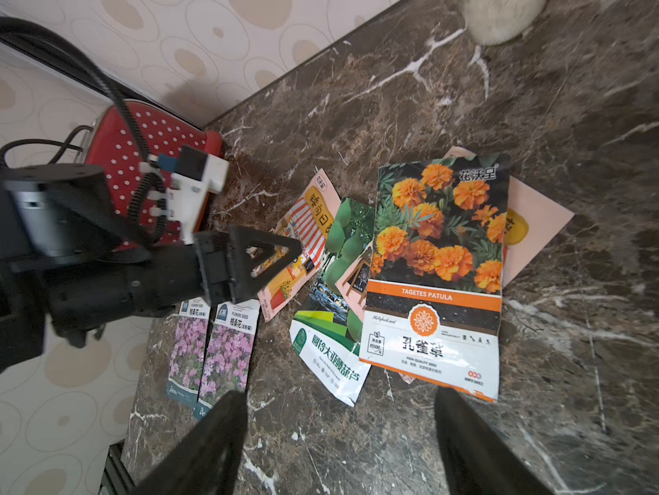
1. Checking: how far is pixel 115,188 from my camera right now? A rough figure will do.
Around 18 inches
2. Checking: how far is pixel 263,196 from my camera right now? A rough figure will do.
Around 18 inches
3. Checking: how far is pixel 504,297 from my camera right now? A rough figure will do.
Around 8 inches
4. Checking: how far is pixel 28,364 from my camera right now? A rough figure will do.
Around 22 inches
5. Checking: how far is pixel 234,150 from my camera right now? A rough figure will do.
Around 22 inches
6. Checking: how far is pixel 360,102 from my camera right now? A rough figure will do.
Around 14 inches
